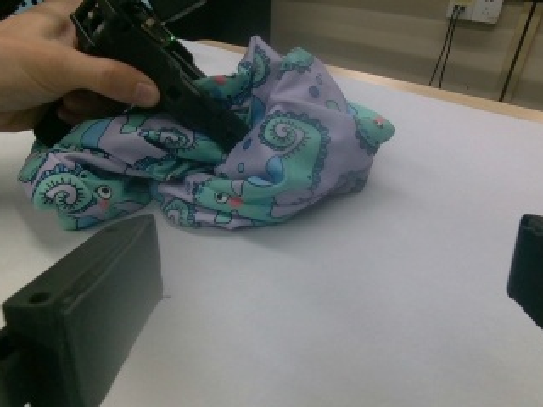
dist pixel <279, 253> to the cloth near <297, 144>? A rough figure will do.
About 0.06 metres

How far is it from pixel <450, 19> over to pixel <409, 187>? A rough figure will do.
About 1.32 metres

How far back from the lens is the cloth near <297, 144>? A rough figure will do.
About 0.21 metres

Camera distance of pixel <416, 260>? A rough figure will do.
About 0.21 metres

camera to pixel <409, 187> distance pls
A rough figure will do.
About 0.27 metres

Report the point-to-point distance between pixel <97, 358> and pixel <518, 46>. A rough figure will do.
About 1.55 metres

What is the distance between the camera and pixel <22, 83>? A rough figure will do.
About 0.21 metres

